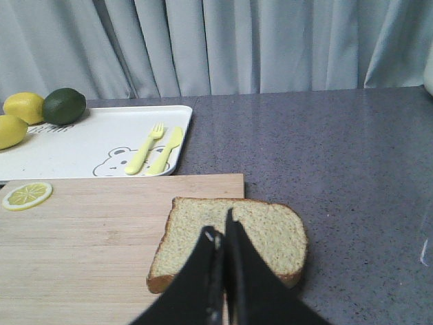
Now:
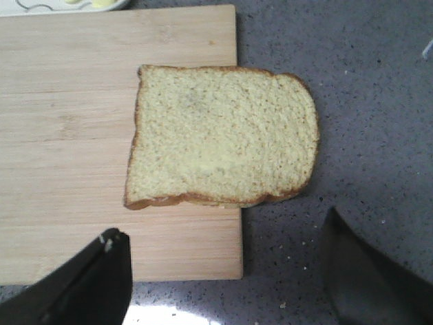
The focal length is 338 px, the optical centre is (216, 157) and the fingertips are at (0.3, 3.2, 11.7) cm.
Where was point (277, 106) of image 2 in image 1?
[273, 221]
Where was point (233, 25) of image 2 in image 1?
[241, 183]
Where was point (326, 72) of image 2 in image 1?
[313, 215]
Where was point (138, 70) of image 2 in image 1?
[173, 199]
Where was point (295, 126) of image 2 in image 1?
[288, 233]
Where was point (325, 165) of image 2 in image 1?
[319, 275]
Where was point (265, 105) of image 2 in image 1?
[264, 220]
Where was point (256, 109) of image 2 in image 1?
[257, 222]
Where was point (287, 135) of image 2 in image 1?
[282, 239]
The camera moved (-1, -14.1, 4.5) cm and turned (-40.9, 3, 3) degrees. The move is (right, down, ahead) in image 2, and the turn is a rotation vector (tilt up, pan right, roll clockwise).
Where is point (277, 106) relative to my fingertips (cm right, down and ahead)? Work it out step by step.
In image 1: (273, 221)
Lens distortion: small
With the camera's turn undone = (273, 221) rotated by (40.9, -3, -3) degrees = (257, -42)
Shift in y = -42 − 106 = -148 px
Pixels from centre = -42 − 157 = -199 px
Depth = (focal length × move down − pixels from centre × move ahead) / shift = (338 × (-14.1) − (-199) × 4.5) / (-148) = (-4765.8 − (-895.5)) / (-148) = -3870.3 / (-148) = 26.2 cm
Right of the camera = (x − centre x) × depth / focal length = (277 − 216) × 26.2 / 338 = 4.7 cm
Down from the camera = (y − centre y) × depth / focal length = (106 − 157) × 26.2 / 338 = -4.0 cm
Offset = (right, down, depth) − fingertips = (4.7, -4.0, 26.2) − (0.3, 3.2, 11.7) = (4.4, -7.2, 14.5) cm
Between the fingers? no
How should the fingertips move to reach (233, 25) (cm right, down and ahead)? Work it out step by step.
In image 1: (241, 183)
Lens distortion: small
With the camera's turn undone = (241, 183) rotated by (40.9, -3, -3) degrees = (220, -94)
Shift in y = -94 − 25 = -119 px
Pixels from centre = -94 − 157 = -251 px
Depth = (focal length × move down − pixels from centre × move ahead) / shift = (338 × (-14.1) − (-251) × 4.5) / (-119) = (-4765.8 − (-1129.5)) / (-119) = -3636.3 / (-119) = 30.6 cm
Right of the camera = (x − centre x) × depth / focal length = (233 − 216) × 30.6 / 338 = 1.5 cm
Down from the camera = (y − centre y) × depth / focal length = (25 − 157) × 30.6 / 338 = -12.0 cm
Offset = (right, down, depth) − fingertips = (1.5, -12.0, 30.6) − (0.3, 3.2, 11.7) = (1.2, -15.2, 18.9) cm
Between the fingers? no
